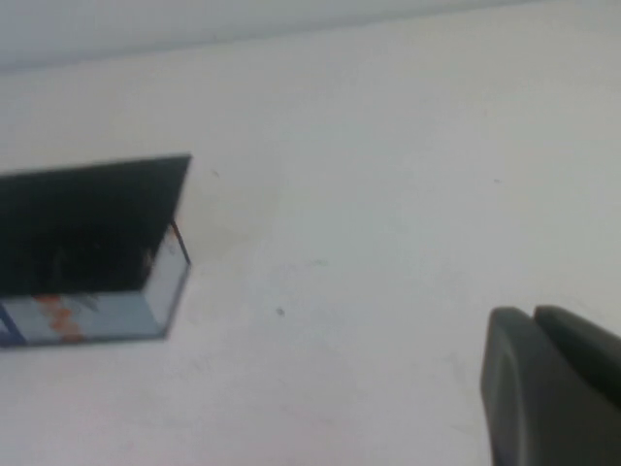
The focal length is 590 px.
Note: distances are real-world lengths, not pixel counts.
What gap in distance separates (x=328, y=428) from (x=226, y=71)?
1.642 ft

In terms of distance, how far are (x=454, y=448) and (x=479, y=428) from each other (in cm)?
1.5

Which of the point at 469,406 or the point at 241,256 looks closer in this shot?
the point at 469,406

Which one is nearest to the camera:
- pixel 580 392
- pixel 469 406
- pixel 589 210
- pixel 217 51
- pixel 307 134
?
pixel 580 392

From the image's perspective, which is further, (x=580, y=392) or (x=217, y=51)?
(x=217, y=51)

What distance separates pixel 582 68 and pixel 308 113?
24.8 cm

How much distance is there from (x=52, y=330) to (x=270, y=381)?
5.53 inches

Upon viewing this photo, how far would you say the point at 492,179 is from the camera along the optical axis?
41.5cm

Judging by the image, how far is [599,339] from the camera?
99mm

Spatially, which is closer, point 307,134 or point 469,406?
point 469,406

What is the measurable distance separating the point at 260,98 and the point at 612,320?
0.42 meters

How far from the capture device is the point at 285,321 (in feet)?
1.12

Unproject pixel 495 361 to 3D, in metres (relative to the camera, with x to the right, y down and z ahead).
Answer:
(0.035, 0.022, 0.112)

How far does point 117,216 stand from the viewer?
0.38 m

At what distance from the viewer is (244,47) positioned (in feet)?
2.40

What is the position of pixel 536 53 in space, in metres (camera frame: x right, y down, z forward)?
(0.219, -0.185, 0.573)

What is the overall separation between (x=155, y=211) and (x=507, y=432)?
0.31 meters

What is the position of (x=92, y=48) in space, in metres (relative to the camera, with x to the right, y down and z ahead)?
(-0.265, -0.242, 0.728)

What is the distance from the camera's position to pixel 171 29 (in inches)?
28.05

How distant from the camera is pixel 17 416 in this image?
1.096ft

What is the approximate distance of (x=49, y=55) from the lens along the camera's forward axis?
73.6 centimetres

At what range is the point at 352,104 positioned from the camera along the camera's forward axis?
1.831 feet

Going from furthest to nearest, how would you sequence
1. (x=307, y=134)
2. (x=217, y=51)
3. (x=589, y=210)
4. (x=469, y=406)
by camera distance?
(x=217, y=51)
(x=307, y=134)
(x=589, y=210)
(x=469, y=406)
